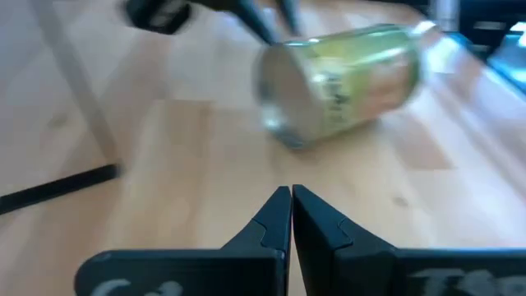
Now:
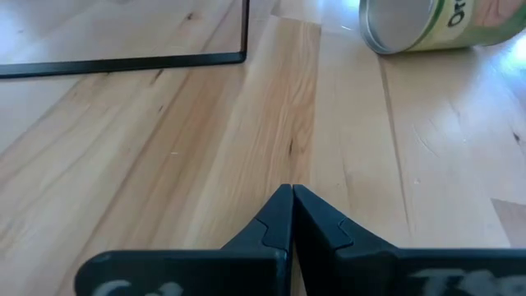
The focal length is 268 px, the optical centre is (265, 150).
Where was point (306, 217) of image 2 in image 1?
on the gripper
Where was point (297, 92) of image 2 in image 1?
[184, 202]
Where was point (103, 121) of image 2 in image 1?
out of view
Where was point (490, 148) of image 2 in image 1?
[379, 221]
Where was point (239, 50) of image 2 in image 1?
[118, 158]
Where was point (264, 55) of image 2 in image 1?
[147, 158]
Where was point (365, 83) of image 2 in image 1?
[257, 169]
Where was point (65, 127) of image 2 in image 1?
out of view
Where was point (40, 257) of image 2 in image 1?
out of view
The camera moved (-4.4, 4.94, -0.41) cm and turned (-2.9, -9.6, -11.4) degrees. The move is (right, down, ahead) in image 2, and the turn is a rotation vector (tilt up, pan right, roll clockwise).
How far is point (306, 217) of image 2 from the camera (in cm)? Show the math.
Same point in image 1: it moves with the camera, so can't triangulate
Depth by eye: about 8.1 cm
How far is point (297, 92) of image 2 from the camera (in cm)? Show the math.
Same point in image 1: (184, 202)
Lens distortion: small
Corrected for the turn = (184, 202) rotated by (2.9, 9.6, 11.4) degrees = (224, 175)
Shift in y = 175 - 92 = 83 px
Pixels from centre = 175 - 150 = 25 px
Depth = (focal length * move down - pixels from centre * move ahead) / shift = (268 * 4.94 - 25 * (-0.41)) / 83 = (1323.92 - (-10.25)) / 83 = 1334.17 / 83 = 16.1 cm
